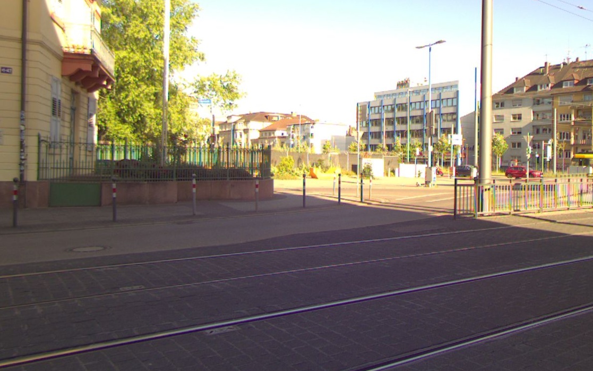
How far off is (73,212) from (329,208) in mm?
6658

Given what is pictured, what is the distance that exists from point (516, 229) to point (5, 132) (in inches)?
503

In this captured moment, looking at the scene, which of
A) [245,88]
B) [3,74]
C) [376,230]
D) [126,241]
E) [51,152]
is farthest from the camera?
[245,88]

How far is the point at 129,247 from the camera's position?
8.10 m

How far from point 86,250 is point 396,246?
4.76 metres

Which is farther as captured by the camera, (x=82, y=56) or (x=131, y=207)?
(x=82, y=56)

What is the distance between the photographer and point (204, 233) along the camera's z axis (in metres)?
10.0

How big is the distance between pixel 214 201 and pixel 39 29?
6577mm

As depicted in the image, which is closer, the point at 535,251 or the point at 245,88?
the point at 535,251

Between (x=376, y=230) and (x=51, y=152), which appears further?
(x=51, y=152)

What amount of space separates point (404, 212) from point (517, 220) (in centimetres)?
306

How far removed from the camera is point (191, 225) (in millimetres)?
11353

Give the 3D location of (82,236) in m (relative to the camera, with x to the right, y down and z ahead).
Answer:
(-3.89, 0.88, 9.88)

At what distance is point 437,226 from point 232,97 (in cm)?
5211

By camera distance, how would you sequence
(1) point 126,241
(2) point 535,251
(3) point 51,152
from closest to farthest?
(2) point 535,251
(1) point 126,241
(3) point 51,152

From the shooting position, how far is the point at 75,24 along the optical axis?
16807 millimetres

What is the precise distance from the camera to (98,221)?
1187 cm

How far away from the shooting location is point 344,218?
12.7 metres

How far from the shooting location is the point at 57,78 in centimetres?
1665

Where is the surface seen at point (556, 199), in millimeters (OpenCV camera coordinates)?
(9089, 472, 17727)

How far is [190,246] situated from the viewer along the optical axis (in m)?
8.17

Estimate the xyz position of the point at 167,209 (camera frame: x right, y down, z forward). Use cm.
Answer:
(-333, 60, 1388)

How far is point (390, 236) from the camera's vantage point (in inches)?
369
